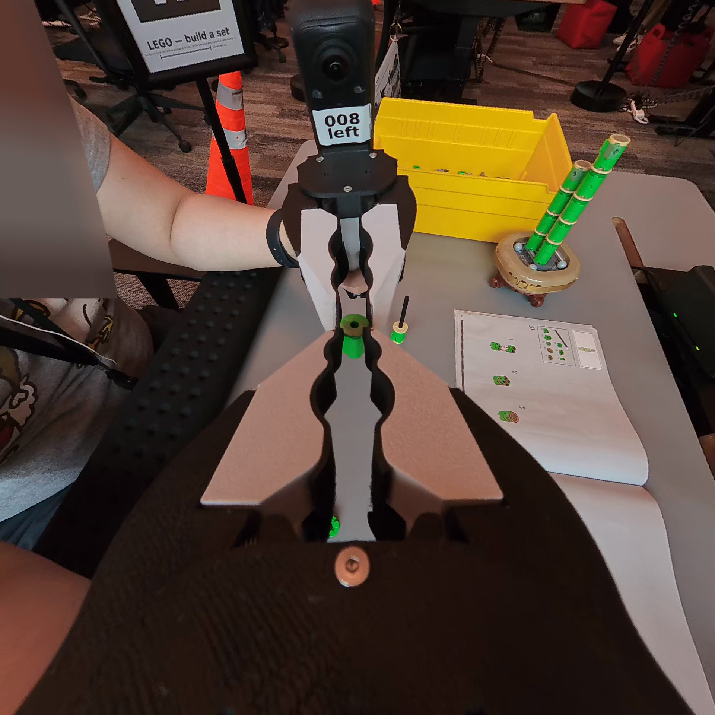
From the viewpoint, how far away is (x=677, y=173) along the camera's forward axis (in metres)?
1.880

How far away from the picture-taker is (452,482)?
67 mm

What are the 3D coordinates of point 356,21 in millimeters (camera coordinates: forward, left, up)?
(150, 1, 169)

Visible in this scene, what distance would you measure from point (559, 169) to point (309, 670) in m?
0.562

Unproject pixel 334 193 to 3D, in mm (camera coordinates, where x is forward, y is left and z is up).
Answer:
(208, 16, 113)

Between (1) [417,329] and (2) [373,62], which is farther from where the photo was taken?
(1) [417,329]

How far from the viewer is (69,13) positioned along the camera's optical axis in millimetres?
1447

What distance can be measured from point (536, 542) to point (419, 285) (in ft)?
1.300

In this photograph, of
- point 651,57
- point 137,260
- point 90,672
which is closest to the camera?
point 90,672

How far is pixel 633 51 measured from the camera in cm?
269.7

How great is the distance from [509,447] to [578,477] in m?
0.296

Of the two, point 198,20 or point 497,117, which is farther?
point 198,20

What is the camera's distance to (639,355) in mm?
367

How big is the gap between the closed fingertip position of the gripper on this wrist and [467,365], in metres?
0.245

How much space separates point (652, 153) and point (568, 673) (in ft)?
10.162

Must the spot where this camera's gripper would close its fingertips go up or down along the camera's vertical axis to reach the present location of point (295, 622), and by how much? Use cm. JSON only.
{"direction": "down", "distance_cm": 5.2}

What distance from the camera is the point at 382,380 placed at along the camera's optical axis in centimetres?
10.1

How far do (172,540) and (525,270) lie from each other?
1.366ft

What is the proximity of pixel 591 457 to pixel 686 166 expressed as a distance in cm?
282.4

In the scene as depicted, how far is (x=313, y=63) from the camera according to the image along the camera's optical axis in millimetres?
168

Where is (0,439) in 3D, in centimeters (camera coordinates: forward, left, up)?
(28.1, 33.4, -7.7)

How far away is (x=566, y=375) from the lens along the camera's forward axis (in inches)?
13.82

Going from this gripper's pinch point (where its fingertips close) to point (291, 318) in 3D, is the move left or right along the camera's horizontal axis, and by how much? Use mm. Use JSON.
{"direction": "left", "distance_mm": 84}

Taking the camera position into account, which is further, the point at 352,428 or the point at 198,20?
the point at 198,20

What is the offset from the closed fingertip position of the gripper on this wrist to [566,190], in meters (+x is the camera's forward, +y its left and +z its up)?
(0.163, -0.223, 0.163)

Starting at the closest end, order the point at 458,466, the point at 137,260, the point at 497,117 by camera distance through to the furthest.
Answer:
the point at 458,466
the point at 497,117
the point at 137,260

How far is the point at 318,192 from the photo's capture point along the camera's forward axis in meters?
0.209
